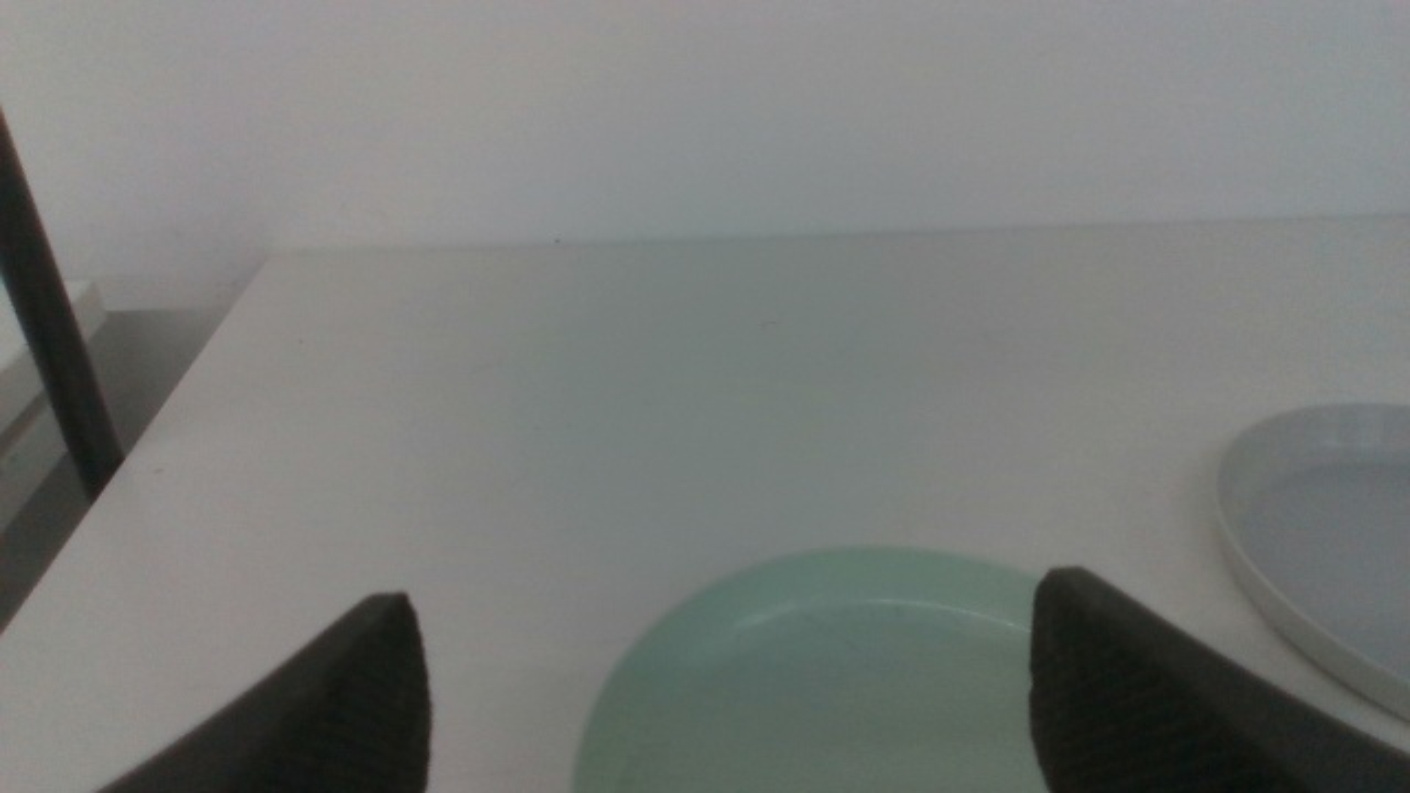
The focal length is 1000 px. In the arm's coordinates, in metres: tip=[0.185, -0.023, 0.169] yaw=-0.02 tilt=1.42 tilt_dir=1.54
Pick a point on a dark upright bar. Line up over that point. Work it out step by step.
Dark upright bar: pixel (53, 307)
Where the gripper would land: below the picture
Offset right in the picture: about -0.267 m
Offset up in the picture: about 0.291 m
Picture right, in the arm's axes = (cos(yaw), sin(yaw)) = (cos(-0.02), sin(-0.02)) = (1.000, -0.020)
Picture up, in the arm's axes = (-sin(yaw), cos(yaw)) = (0.020, 1.000)
Move = offset right * picture right + offset up * picture up = -0.267 * (1.000, -0.020) + 0.291 * (0.020, 1.000) = (-0.261, 0.296) m
New position = tip + move = (0.185, -0.023) + (-0.261, 0.296) = (-0.076, 0.273) m
Distance to move = sqrt((-0.261)^2 + 0.296^2) = 0.395 m
Lined up to begin with (within 0.02 m)? 0.395 >= 0.02, so no
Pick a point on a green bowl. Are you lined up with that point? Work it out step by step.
Green bowl: pixel (827, 670)
Where the gripper would land: below the picture
Offset right in the picture: about 0.041 m
Offset up in the picture: about 0.141 m
Picture right, in the arm's axes = (cos(yaw), sin(yaw)) = (cos(-0.02), sin(-0.02)) = (1.000, -0.020)
Picture up, in the arm's axes = (-sin(yaw), cos(yaw)) = (0.020, 1.000)
Move = offset right * picture right + offset up * picture up = 0.041 * (1.000, -0.020) + 0.141 * (0.020, 1.000) = (0.044, 0.140) m
New position = tip + move = (0.185, -0.023) + (0.044, 0.140) = (0.229, 0.117) m
Distance to move = sqrt(0.044^2 + 0.140^2) = 0.147 m
Lined up (within 0.02 m)? 0.147 >= 0.02, so no
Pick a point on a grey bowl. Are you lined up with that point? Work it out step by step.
Grey bowl: pixel (1333, 540)
Where the gripper would land: below the picture
Offset right in the picture: about 0.232 m
Offset up in the picture: about 0.203 m
Picture right, in the arm's axes = (cos(yaw), sin(yaw)) = (cos(-0.02), sin(-0.02)) = (1.000, -0.020)
Picture up, in the arm's axes = (-sin(yaw), cos(yaw)) = (0.020, 1.000)
Move = offset right * picture right + offset up * picture up = 0.232 * (1.000, -0.020) + 0.203 * (0.020, 1.000) = (0.236, 0.198) m
New position = tip + move = (0.185, -0.023) + (0.236, 0.198) = (0.421, 0.175) m
Distance to move = sqrt(0.236^2 + 0.198^2) = 0.308 m
Lined up (within 0.02 m)? 0.308 >= 0.02, so no
